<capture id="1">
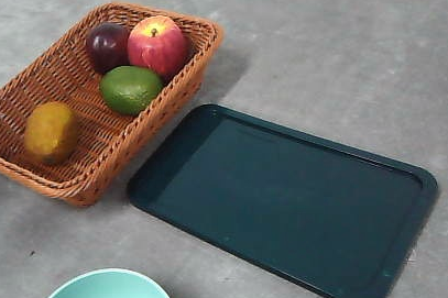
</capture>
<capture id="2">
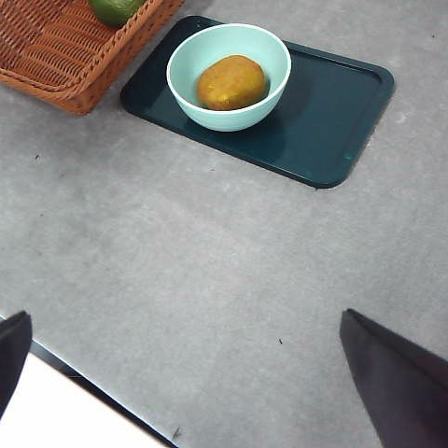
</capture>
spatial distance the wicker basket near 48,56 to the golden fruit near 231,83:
0.251 meters
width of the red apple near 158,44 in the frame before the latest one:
0.068 meters
